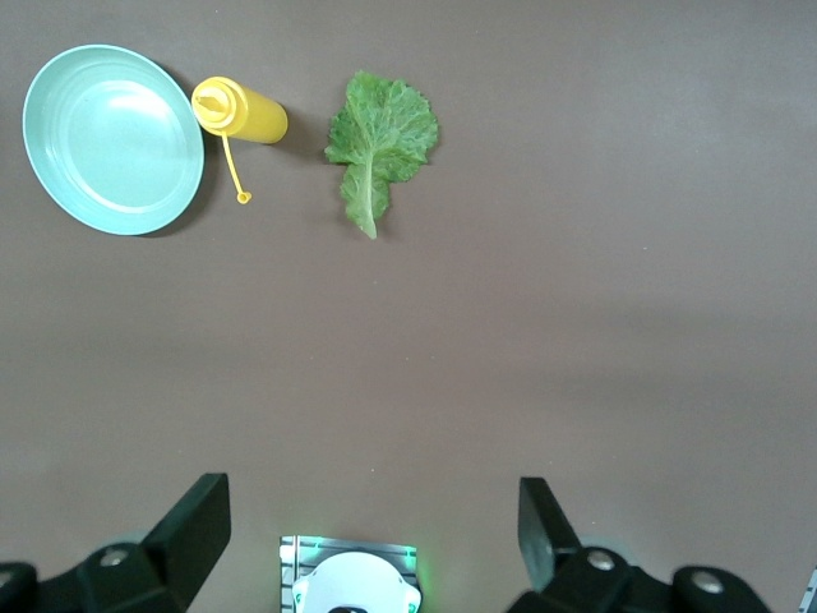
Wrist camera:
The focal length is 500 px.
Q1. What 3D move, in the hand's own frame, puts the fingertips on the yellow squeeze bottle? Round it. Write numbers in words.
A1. Fourteen centimetres to the left, twenty centimetres up, twenty-seven centimetres forward

